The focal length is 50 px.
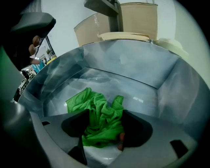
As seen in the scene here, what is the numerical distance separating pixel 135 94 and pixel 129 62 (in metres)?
0.102

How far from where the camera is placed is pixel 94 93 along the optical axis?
0.408ft

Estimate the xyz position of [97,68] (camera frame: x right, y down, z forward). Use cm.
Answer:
(-4.6, -9.2, 26.0)

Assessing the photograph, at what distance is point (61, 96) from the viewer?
163mm

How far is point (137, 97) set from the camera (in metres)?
0.132

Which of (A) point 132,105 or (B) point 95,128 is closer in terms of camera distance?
(B) point 95,128

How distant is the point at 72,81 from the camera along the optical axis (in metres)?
0.219

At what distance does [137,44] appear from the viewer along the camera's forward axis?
3.64 inches

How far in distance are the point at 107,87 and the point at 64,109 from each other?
164 millimetres

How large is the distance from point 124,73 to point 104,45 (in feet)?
0.418

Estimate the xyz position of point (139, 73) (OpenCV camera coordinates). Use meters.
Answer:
(0.112, -0.038, 0.146)

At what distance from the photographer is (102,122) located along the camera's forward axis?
0.249 feet

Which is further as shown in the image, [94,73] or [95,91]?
[94,73]

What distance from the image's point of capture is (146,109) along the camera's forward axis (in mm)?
103

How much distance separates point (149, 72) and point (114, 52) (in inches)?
5.00

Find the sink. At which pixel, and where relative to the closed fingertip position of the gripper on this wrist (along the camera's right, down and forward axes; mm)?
(131,69), offset (95, -108, 45)

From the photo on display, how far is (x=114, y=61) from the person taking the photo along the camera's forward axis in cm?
17.0

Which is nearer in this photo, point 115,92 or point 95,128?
point 95,128

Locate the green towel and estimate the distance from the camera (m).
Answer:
(98, 114), 0.084 m
